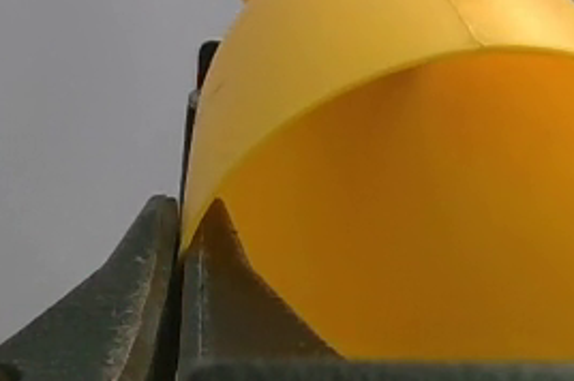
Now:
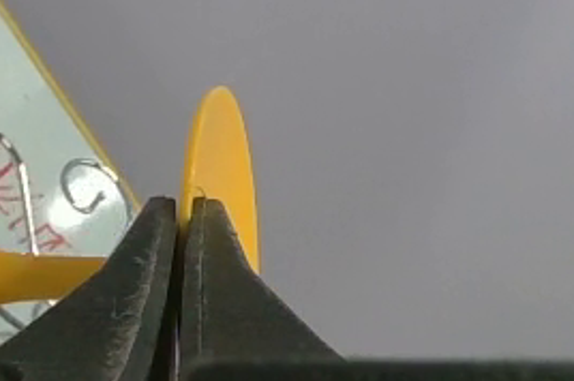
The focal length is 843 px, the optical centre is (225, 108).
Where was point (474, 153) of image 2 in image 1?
[138, 60]
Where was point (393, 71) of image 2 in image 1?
out of view
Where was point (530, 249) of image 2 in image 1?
hidden
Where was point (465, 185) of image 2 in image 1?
[138, 102]
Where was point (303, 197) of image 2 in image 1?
out of view
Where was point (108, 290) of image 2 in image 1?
on the gripper
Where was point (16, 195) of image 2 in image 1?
out of view
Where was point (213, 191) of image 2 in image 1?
moved
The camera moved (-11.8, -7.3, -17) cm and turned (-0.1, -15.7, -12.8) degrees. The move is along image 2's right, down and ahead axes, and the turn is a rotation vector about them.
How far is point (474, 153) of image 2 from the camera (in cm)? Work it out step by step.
In image 1: (138, 60)
Lens distortion: small
Corrected for the turn = (138, 60) rotated by (0.1, 15.7, 12.8) degrees = (382, 66)
Shift in x = 382 − 474 = -92 px
Pixels from centre = 382 − 225 = 157 px
Depth = (focal length × move right − pixels from centre × move ahead) ÷ shift = (843 × (-11.8) − 157 × (-17)) ÷ (-92) = (-9947.4 − (-2669)) ÷ (-92) = -7278.4 ÷ (-92) = 79.1 cm
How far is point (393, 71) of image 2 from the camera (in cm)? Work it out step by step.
In image 1: out of view, so can't triangulate
Estimated depth ≈ 78.8 cm
